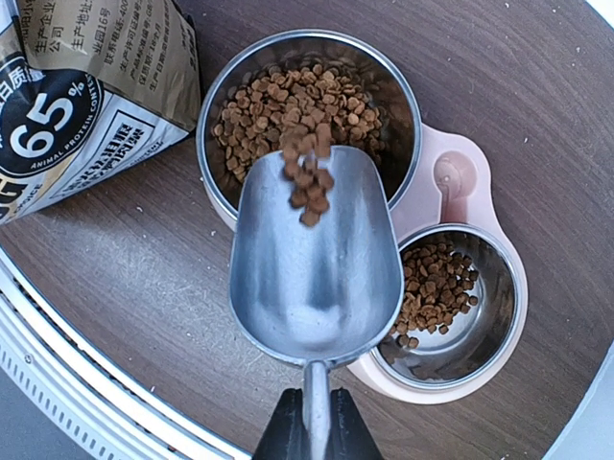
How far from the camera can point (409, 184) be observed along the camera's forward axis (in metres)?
0.185

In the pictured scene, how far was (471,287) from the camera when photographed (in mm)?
231

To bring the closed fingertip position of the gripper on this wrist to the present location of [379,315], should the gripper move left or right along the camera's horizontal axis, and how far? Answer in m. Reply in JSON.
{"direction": "right", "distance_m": 0.021}

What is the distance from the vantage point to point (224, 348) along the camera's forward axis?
24.5 cm

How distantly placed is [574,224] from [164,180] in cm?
39.2

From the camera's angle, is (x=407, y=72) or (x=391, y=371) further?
(x=407, y=72)

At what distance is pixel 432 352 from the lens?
232 mm

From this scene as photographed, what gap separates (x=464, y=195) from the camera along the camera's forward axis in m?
0.205

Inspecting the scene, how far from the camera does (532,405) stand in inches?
9.87

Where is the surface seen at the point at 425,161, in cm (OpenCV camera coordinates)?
(7.4, -4.3, 20.1)

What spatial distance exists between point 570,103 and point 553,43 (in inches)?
3.14

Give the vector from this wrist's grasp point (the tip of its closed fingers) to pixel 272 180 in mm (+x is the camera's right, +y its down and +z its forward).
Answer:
(-19, -76, 55)

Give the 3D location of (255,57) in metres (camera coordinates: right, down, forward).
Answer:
(-0.037, -0.113, 0.193)

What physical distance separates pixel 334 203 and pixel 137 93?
131 millimetres

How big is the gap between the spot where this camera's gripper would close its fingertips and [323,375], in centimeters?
1.8

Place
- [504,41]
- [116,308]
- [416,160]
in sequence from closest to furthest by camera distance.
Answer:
1. [416,160]
2. [116,308]
3. [504,41]

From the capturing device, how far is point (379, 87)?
200mm

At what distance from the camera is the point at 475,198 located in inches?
8.03

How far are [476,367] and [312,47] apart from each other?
0.256m

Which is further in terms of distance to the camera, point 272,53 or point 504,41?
point 504,41

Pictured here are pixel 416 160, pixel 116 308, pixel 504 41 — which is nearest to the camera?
pixel 416 160

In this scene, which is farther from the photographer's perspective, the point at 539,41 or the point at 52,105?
the point at 539,41

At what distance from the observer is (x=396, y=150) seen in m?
0.201

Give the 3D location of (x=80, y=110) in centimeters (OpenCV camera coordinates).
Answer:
(-11.2, -5.7, 12.3)

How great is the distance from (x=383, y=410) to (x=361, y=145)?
0.218 meters

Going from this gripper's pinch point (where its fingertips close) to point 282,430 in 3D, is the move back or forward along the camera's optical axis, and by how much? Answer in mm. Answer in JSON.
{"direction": "back", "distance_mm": 26}

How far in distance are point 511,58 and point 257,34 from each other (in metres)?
0.257
